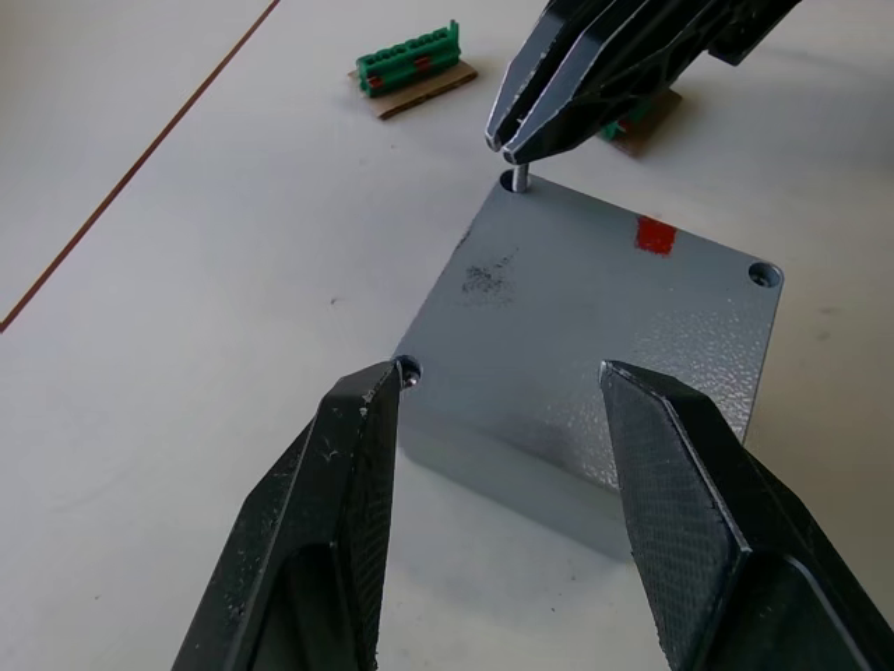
The z-distance from the camera to the green terminal block located at x=386, y=70 is 22.8 cm.
The overall length of the green terminal block located at x=386, y=70 works out to 4.6 cm.
